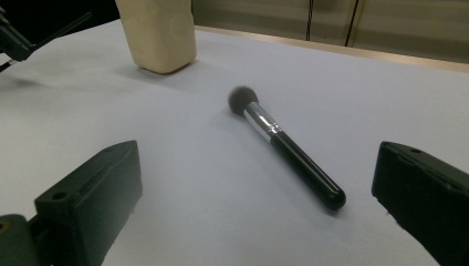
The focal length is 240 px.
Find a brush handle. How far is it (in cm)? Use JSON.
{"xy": [331, 194], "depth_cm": 16.6}
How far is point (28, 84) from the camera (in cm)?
35.1
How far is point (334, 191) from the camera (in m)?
0.166
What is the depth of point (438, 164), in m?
0.069
